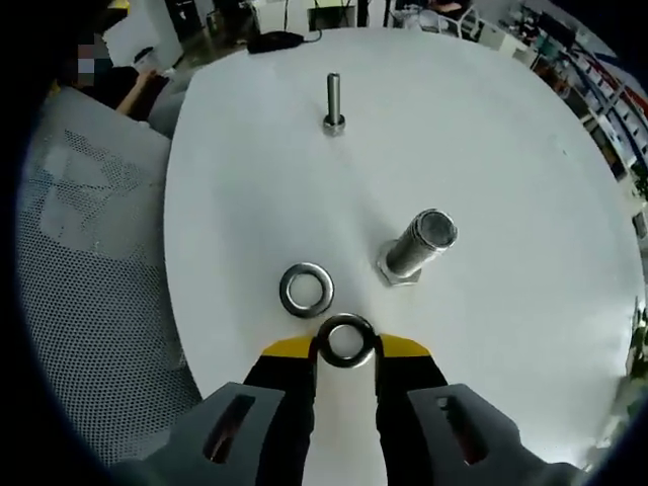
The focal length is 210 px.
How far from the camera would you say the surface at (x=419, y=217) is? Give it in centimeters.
7.9 centimeters from the camera.
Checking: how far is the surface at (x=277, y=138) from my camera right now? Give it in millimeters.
About 178 millimeters.
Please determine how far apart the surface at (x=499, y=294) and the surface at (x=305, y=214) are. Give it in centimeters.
Close to 16.4 centimeters.
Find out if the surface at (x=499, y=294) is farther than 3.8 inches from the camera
Yep.
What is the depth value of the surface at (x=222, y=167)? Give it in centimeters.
It's about 16.9 centimeters away.
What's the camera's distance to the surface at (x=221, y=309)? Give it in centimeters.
Maybe 13.1 centimeters.
